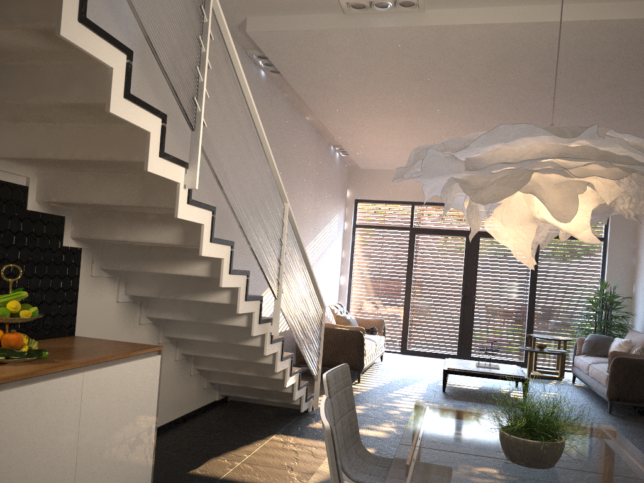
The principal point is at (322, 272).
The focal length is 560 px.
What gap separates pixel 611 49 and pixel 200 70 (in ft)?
11.9

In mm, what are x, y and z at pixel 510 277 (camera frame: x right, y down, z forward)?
(3457, 101, 10220)

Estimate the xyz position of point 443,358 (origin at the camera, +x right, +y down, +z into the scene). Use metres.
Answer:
(2.26, 1.61, 10.40)

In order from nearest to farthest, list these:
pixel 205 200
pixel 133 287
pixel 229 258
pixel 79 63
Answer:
pixel 79 63 < pixel 229 258 < pixel 133 287 < pixel 205 200

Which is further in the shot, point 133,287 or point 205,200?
point 205,200

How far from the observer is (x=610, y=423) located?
6077mm

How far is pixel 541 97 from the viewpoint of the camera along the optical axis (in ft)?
19.3

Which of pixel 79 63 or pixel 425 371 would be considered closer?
pixel 79 63

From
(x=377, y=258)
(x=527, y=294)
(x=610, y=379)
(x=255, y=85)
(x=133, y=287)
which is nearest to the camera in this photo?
(x=133, y=287)

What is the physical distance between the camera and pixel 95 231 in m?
3.22

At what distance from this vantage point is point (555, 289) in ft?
32.9

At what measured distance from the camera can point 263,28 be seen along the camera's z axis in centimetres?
478

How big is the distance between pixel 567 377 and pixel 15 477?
8.83m

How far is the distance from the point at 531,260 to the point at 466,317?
8580 millimetres

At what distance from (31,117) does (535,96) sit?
197 inches

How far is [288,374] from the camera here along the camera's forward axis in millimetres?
4728

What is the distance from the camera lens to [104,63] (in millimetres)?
2110

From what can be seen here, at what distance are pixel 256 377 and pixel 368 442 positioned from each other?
118 cm

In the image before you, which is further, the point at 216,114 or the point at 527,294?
the point at 527,294

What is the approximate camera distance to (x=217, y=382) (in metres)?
5.22

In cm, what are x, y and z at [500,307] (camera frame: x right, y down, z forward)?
(328, 65, 1025)

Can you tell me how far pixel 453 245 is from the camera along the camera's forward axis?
10.5 m

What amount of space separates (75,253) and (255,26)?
2640 mm
